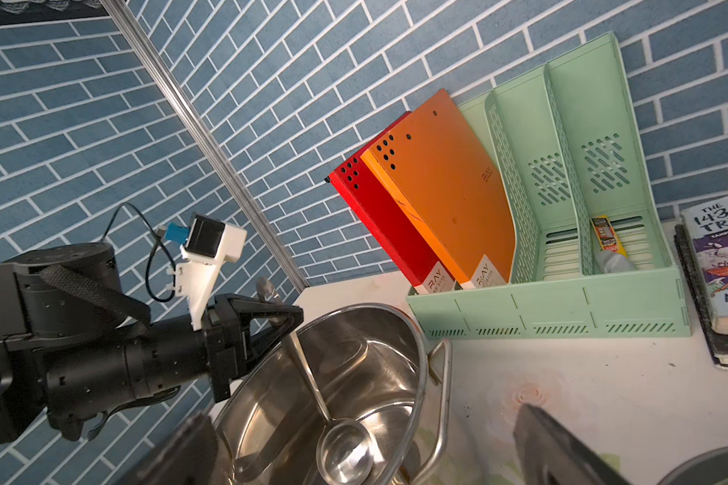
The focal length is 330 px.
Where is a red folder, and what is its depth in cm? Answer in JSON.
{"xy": [372, 202], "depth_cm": 47.4}
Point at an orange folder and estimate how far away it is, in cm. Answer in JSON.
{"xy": [430, 162], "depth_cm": 46.1}
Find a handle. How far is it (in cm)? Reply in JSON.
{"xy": [424, 473], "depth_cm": 22.5}
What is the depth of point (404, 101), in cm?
63.5
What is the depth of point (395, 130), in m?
0.439
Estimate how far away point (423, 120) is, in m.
0.472
